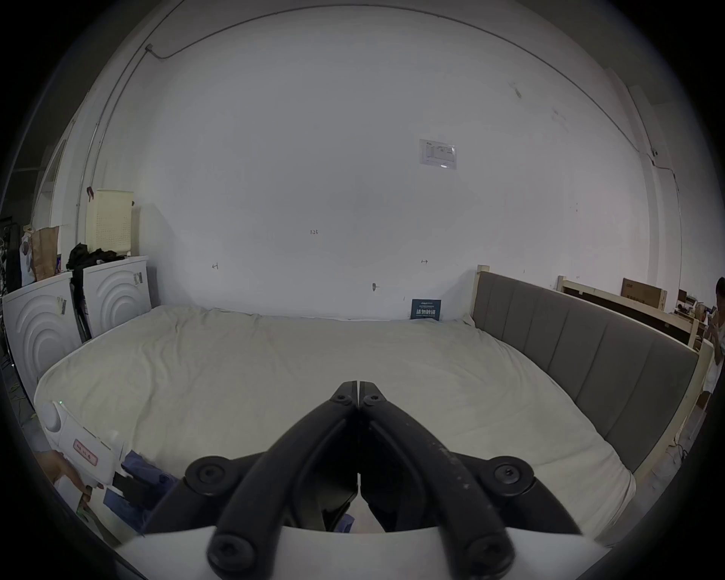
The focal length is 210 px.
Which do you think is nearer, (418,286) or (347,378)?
(347,378)

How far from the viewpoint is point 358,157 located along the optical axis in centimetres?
102.6

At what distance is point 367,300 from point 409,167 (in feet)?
2.58

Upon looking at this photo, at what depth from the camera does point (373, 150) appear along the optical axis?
1.02 metres

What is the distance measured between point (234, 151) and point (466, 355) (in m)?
1.63

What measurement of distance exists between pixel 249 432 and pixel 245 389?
166mm

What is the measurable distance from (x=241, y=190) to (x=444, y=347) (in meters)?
1.34

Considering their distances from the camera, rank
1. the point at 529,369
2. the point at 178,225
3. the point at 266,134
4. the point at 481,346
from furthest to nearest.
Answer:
the point at 178,225, the point at 266,134, the point at 481,346, the point at 529,369

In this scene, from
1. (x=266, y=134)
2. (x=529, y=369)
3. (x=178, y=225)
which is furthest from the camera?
(x=178, y=225)

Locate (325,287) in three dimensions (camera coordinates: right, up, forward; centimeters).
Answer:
(-20.7, 1.6, 117.1)

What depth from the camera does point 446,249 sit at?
1.15 m

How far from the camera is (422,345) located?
850 millimetres

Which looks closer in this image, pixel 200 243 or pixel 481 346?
pixel 481 346

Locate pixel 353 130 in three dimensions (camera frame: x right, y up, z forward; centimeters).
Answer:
(-5.3, 89.9, 98.6)

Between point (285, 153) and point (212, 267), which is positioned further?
point (212, 267)

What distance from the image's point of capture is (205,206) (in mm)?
1042

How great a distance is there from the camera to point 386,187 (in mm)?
1067

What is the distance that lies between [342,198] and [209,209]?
2.784 ft

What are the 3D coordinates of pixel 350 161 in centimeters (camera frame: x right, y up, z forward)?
(-6.4, 70.2, 103.0)

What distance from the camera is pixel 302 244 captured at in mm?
1119

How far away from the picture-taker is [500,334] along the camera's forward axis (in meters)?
0.82

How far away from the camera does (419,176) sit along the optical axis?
105.5 cm

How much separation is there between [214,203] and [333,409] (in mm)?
1439
